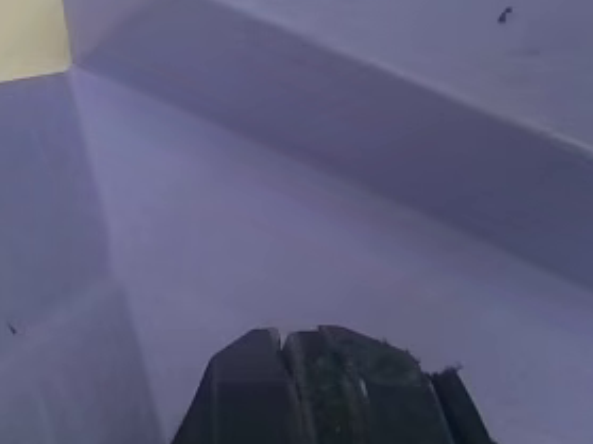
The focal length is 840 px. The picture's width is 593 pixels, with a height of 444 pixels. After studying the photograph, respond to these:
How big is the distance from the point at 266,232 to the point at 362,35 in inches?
1.35

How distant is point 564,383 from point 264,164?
49 mm

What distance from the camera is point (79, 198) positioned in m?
0.106

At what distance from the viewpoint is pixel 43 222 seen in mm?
101

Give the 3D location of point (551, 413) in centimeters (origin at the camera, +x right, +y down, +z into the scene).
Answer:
(3.1, 2.3, 10.3)

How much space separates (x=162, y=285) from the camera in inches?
4.00

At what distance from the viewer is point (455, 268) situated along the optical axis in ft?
0.368

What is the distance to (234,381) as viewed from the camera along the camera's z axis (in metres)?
0.071

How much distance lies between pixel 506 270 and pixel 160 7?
6.3cm

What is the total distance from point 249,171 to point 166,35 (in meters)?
0.025

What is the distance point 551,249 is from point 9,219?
0.070 meters

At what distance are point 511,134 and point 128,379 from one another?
0.062 m

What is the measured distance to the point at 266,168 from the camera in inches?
4.62

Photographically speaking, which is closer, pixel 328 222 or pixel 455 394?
pixel 455 394

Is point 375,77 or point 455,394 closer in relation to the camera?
point 455,394

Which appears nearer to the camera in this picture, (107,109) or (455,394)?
(455,394)

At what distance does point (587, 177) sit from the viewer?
11.5 cm

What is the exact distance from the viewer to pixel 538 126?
11.7 cm

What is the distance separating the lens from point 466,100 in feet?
0.391

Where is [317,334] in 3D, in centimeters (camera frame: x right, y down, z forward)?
(0.2, 1.1, 8.1)

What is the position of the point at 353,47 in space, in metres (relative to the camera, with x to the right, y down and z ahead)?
(0.008, -0.025, 0.123)
